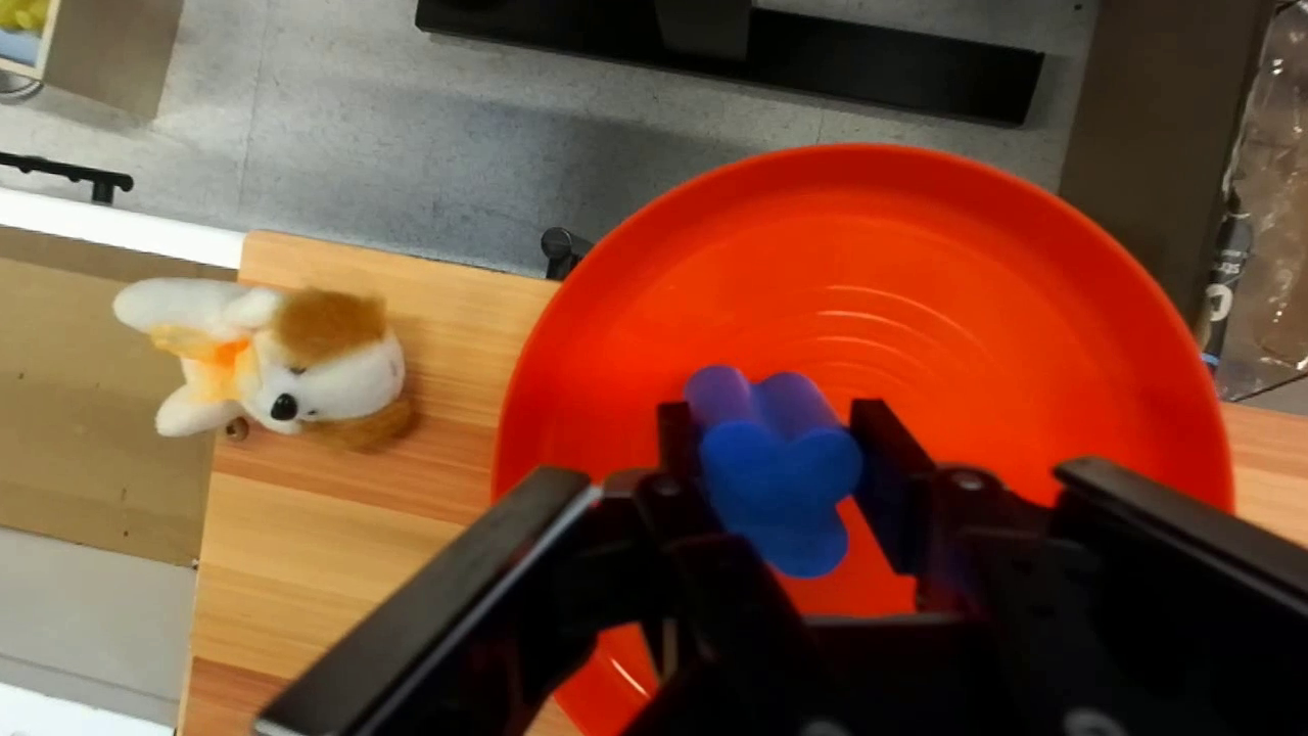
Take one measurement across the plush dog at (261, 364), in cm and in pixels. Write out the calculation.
True span ≈ 3.8 cm
Edge pixels: (258, 425), (267, 287)
Apparent span = √((267 − 258)² + (425 − 287)²) = 138 px
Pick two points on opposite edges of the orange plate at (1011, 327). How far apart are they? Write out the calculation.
True span ≈ 15.3 cm
Edge pixels: (541, 318), (1186, 330)
Apparent span = √((1186 − 541)² + (330 − 318)²) = 645 px
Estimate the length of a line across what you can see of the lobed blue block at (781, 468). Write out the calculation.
True span ≈ 4.7 cm
Edge pixels: (764, 379), (802, 578)
Apparent span = √((802 − 764)² + (578 − 379)²) = 203 px
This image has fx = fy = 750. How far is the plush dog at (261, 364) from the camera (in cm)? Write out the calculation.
Distance = focal length × true span / apparent span = 750 × 3.8 / 138 = 20.7 cm
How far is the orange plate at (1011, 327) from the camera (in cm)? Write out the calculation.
Distance = focal length × true span / apparent span = 750 × 15.3 / 645 = 17.8 cm
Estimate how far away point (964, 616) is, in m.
0.100
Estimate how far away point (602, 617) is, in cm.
12.1
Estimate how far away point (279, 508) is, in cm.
22.4
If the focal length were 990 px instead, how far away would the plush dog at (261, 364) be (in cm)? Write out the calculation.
Distance = focal length × true span / apparent span = 990 × 3.8 / 138 = 27.3 cm
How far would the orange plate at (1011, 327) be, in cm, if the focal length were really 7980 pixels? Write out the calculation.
Distance = focal length × true span / apparent span = 7980 × 15.3 / 645 = 189.3 cm
